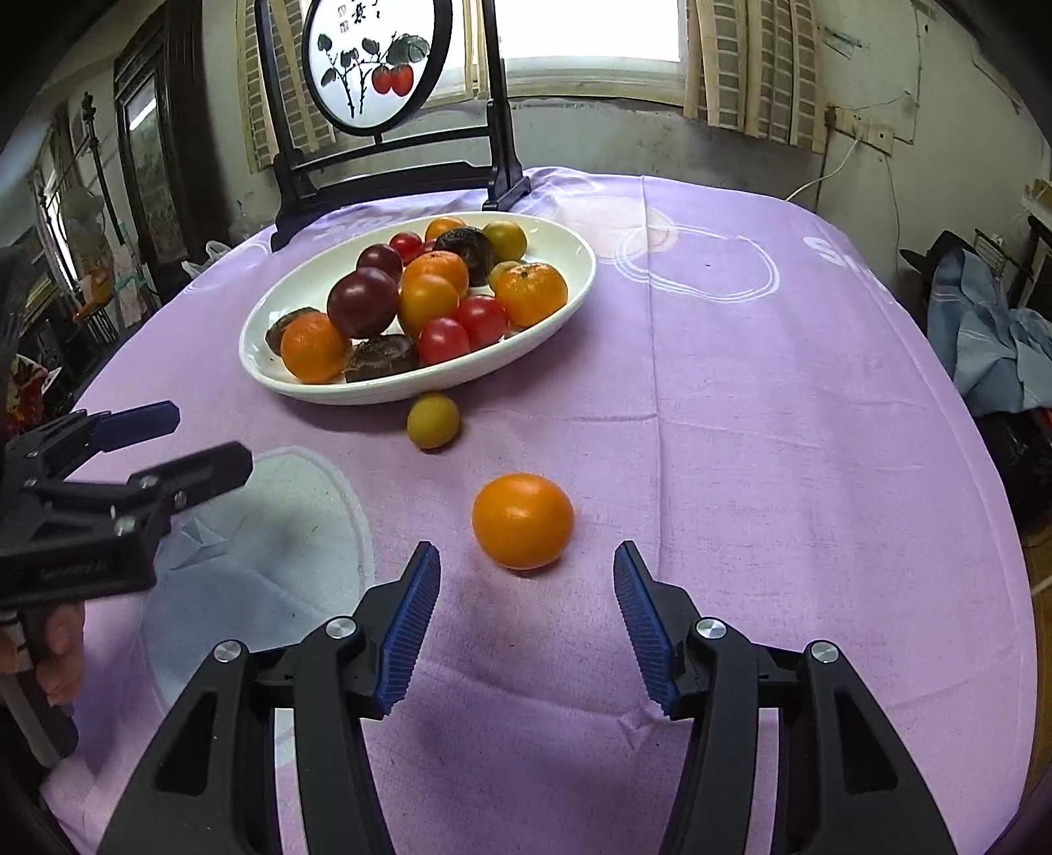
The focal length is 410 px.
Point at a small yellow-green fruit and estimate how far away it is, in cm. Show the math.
Position in the image: (432, 419)
Opposite edges: (413, 442), (453, 401)
Size in pixels = sqrt((453 - 413)^2 + (442 - 401)^2) = 57 px
Real size ≈ 2.7 cm
Distance = focal length * real size / size in pixels = 410 * 2.7 / 57 = 19.4 cm
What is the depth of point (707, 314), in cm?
24.5
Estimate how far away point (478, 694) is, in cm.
11.8
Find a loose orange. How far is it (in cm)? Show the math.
Position in the image: (523, 520)
Opposite edges: (471, 522), (574, 522)
Size in pixels = 574 - 471 = 103 px
Real size ≈ 3.6 cm
Distance = focal length * real size / size in pixels = 410 * 3.6 / 103 = 14.3 cm
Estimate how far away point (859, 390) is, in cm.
18.9
